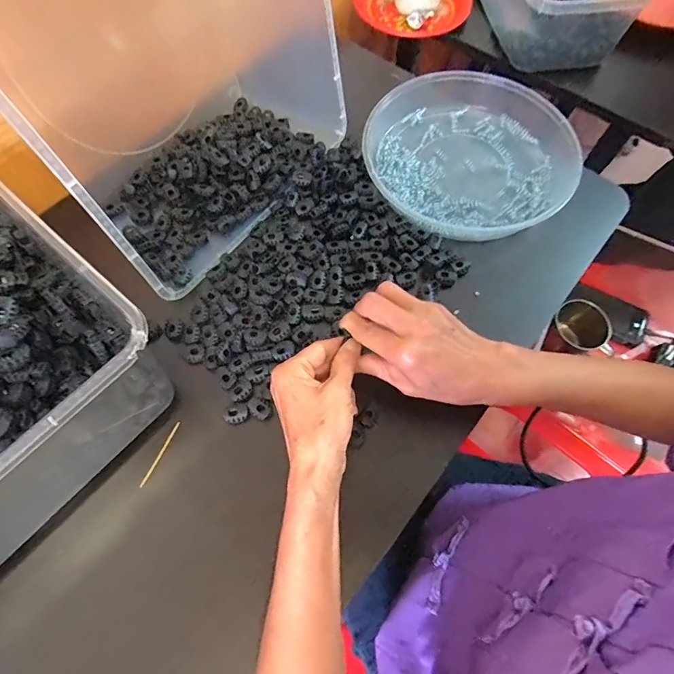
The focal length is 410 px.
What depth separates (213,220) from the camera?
0.43 metres

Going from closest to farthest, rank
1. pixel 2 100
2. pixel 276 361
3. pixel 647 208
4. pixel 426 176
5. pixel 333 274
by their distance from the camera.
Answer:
pixel 2 100 < pixel 276 361 < pixel 333 274 < pixel 426 176 < pixel 647 208

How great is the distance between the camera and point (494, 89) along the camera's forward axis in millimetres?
505

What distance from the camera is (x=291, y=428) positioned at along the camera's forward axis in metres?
0.29

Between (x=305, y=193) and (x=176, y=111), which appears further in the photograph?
(x=176, y=111)

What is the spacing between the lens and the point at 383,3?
60.6cm

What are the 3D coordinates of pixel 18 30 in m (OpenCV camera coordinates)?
(-0.320, -0.308, 0.413)

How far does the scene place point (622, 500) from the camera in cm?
30.8

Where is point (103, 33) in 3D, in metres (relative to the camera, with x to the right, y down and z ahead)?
(-0.250, -0.325, 0.440)

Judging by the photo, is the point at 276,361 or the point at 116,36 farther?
the point at 116,36

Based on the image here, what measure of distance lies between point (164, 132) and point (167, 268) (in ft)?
0.75

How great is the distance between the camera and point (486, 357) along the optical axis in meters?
0.31

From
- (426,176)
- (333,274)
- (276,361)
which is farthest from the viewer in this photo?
(426,176)

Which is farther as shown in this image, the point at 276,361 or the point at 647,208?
the point at 647,208

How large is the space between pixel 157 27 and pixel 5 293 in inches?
13.54

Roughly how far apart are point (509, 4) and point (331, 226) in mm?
434

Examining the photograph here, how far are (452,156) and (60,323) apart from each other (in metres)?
0.44

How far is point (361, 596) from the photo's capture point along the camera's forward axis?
0.43 meters

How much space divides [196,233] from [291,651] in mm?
370

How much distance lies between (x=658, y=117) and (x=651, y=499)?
0.69 metres

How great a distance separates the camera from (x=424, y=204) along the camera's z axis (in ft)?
1.50

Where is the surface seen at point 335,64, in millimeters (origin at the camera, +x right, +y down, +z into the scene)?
(-1, -284, 427)

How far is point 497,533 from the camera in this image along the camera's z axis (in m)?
0.39
